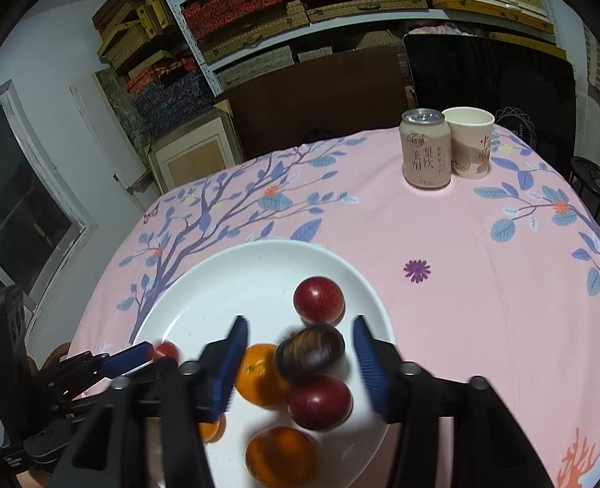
1. Compute the depth of the surface at column 103, row 187 in camera coordinates. Roughly is fine.
1.04 meters
2. From where this photo was taken, how far away is the surface at column 463, row 187? Roughly is fine.
0.26 meters
3. camera to the surface at column 232, row 52 distance pls
Roughly is fine.
0.88 meters
